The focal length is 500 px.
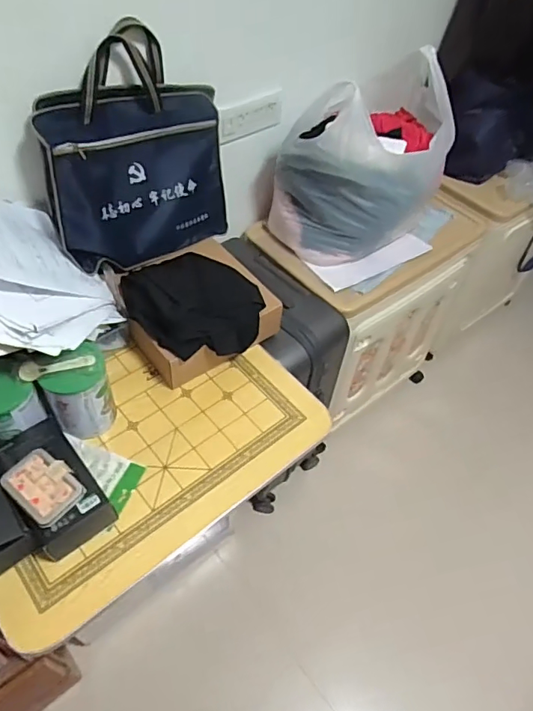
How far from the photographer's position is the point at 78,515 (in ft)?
2.313

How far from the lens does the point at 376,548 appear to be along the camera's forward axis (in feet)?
4.758

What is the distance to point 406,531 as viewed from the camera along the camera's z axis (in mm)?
1512

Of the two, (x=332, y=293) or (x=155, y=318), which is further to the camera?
(x=332, y=293)

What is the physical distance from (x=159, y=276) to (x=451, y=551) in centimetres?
114.9

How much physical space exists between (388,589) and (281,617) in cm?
30.6

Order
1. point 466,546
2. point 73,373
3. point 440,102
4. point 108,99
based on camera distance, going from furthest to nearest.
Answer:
point 466,546 > point 440,102 > point 108,99 > point 73,373

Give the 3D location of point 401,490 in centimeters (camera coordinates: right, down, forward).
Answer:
(44.7, 44.7, 166.7)

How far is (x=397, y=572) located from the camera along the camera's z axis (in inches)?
54.77

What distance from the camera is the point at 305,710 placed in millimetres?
1312

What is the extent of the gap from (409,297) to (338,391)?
1.033 ft

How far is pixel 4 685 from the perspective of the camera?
98.6 cm

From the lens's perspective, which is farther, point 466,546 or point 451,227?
point 466,546

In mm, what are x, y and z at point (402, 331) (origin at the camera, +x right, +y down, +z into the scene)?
(395, -71, 1465)

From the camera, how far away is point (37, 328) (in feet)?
2.380

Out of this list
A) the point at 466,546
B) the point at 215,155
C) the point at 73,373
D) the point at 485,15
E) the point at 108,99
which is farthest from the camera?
the point at 466,546

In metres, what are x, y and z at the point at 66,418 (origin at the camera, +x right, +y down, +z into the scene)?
(-0.321, 0.102, 0.811)

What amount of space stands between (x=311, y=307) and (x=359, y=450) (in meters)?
0.750

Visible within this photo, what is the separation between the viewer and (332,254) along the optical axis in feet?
4.056

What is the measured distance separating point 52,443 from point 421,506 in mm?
1218

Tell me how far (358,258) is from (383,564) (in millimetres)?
848

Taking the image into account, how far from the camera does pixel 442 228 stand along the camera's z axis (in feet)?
4.334
